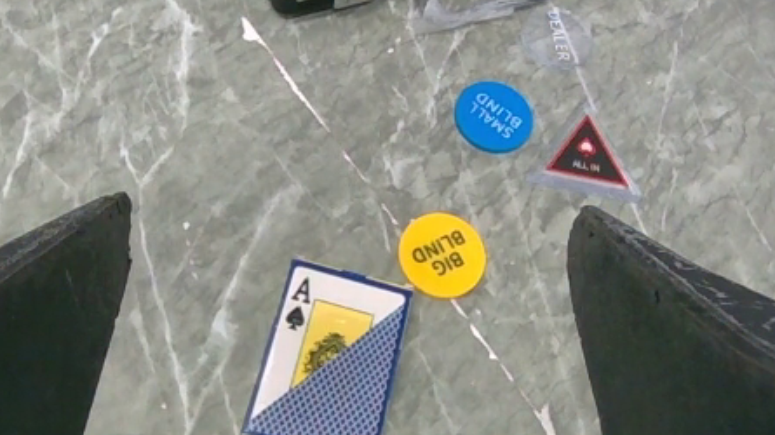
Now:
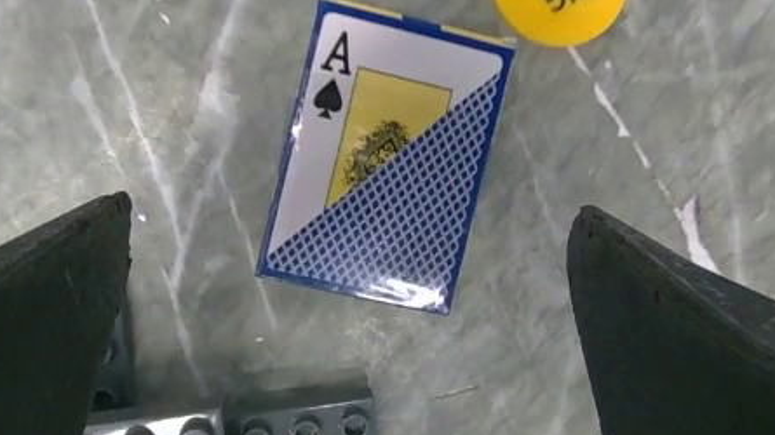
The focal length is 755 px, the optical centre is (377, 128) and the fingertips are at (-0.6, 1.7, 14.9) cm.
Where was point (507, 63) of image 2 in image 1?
[408, 299]
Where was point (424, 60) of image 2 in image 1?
[356, 296]
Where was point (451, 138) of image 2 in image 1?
[373, 345]
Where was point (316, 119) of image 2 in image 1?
[286, 330]
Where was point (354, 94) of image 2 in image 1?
[312, 316]
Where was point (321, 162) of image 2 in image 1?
[288, 358]
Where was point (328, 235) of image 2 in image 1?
[291, 408]
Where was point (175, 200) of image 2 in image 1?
[187, 394]
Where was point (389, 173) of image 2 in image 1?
[333, 367]
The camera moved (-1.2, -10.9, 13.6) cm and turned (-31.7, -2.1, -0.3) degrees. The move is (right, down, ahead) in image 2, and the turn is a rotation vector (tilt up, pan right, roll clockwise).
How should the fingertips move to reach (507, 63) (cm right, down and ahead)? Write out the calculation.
Match in image 1: (408, 299)
Lens distortion: small
Corrected for the turn = (408, 299) rotated by (31.7, 2.1, 0.3) degrees = (438, -131)
Disparity in y = -131 − 63 = -194 px
Pixels from centre = -131 − 128 = -259 px
Depth = (focal length × move down − pixels from centre × move ahead) ÷ disparity = (755 × (-10.9) − (-259) × 13.6) ÷ (-194) = (-8229.5 − (-3522.4)) ÷ (-194) = -4707.1 ÷ (-194) = 24.3 cm
Right of the camera = (x − centre x) × depth ÷ focal length = (507 − 377) × 24.3 ÷ 755 = 4.2 cm
Down from the camera = (y − centre y) × depth ÷ focal length = (63 − 128) × 24.3 ÷ 755 = -2.1 cm
From the fingertips = (right, down, depth) − fingertips = (4.2, -2.1, 24.3) − (-0.6, 1.7, 14.9) = (4.8, -3.8, 9.4) cm
Would the fingertips close on that exact spot? no
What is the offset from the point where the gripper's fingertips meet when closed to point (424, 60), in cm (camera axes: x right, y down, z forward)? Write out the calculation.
Match in image 1: (356, 296)
Lens distortion: small
Corrected for the turn = (356, 296) rotated by (31.7, 2.1, 0.3) degrees = (384, -134)
Disparity in y = -134 − 60 = -194 px
Pixels from centre = -134 − 128 = -262 px
Depth = (focal length × move down − pixels from centre × move ahead) ÷ disparity = (755 × (-10.9) − (-262) × 13.6) ÷ (-194) = (-8229.5 − (-3563.2)) ÷ (-194) = -4666.3 ÷ (-194) = 24.1 cm
Right of the camera = (x − centre x) × depth ÷ focal length = (424 − 377) × 24.1 ÷ 755 = 1.5 cm
Down from the camera = (y − centre y) × depth ÷ focal length = (60 − 128) × 24.1 ÷ 755 = -2.2 cm
From the fingertips = (right, down, depth) − fingertips = (1.5, -2.2, 24.1) − (-0.6, 1.7, 14.9) = (2.1, -3.9, 9.2) cm
Would the fingertips close on that exact spot? no
